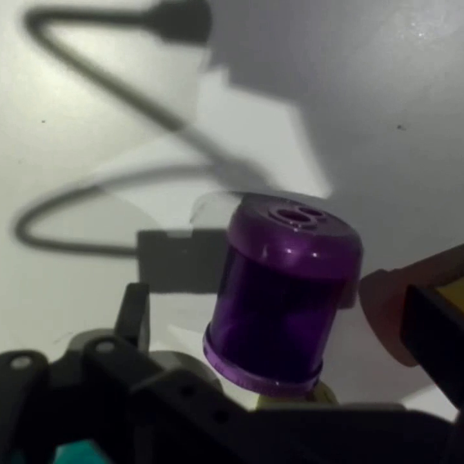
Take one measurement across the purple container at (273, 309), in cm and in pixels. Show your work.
Real size ≈ 4.2 cm
Edge pixels: (219, 285), (337, 310)
Size in the image = √((337 − 219)² + (310 − 285)²) = 121 px
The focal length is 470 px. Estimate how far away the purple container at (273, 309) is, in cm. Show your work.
Distance from the camera = focal length × real size ÷ size in the image = 470 × 4.2 ÷ 121 = 16.3 cm
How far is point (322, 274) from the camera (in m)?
0.153
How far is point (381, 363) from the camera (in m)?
0.214
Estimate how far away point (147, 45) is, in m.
0.169
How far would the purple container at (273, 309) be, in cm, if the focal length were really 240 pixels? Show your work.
Distance from the camera = focal length × real size ÷ size in the image = 240 × 4.2 ÷ 121 = 8.3 cm
